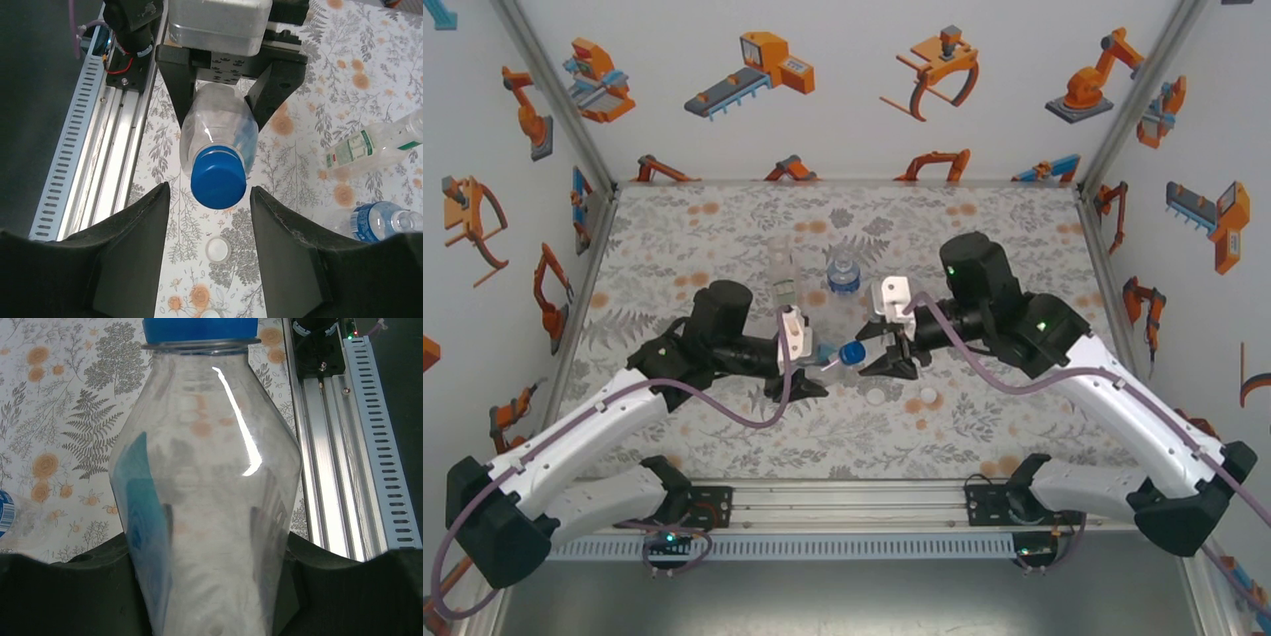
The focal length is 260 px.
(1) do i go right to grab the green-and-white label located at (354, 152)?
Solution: Yes
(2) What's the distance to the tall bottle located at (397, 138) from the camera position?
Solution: 33.8 cm
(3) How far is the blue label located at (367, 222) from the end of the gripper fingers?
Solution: 30.1 cm
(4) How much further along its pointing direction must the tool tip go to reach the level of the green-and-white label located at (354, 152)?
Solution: 18.8 cm
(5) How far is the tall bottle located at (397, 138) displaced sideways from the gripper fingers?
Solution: Right 24.2 cm
